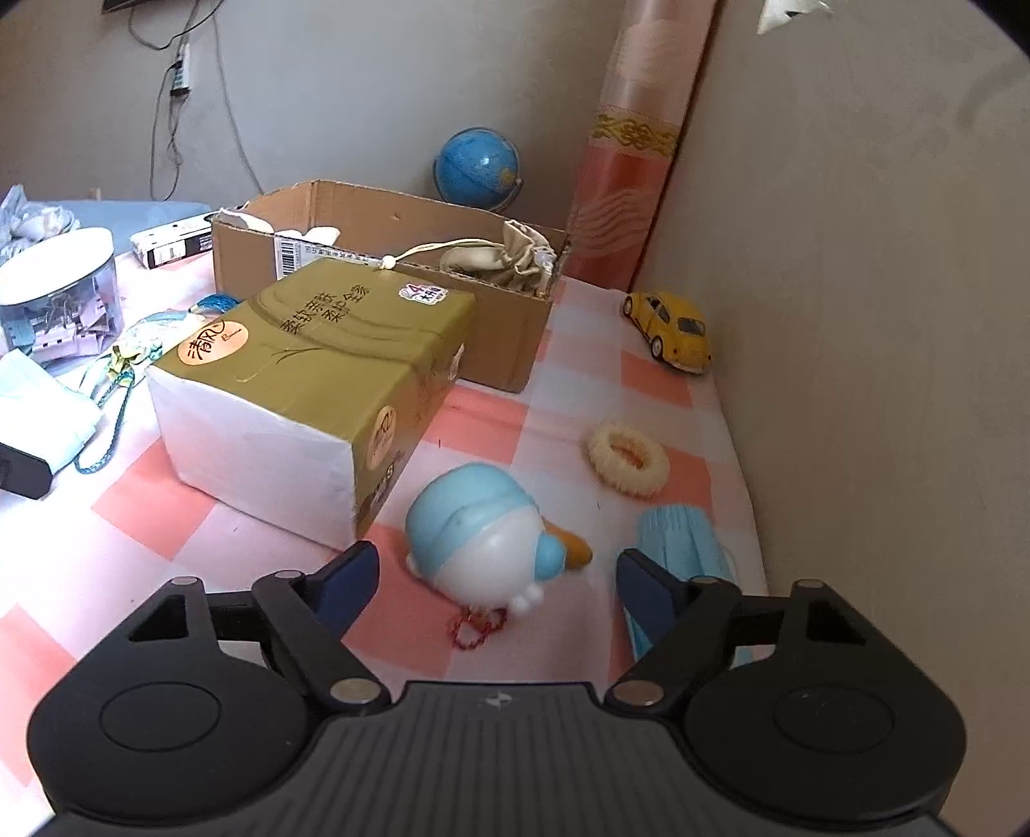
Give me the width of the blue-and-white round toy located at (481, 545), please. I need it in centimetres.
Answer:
4.9 cm.
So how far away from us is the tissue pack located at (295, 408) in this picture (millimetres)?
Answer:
142 mm.
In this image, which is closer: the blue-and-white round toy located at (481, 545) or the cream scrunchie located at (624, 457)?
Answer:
The blue-and-white round toy.
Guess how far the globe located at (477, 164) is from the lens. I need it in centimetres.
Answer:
93.3 cm.
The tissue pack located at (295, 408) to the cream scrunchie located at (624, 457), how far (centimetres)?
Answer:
16.7 cm.
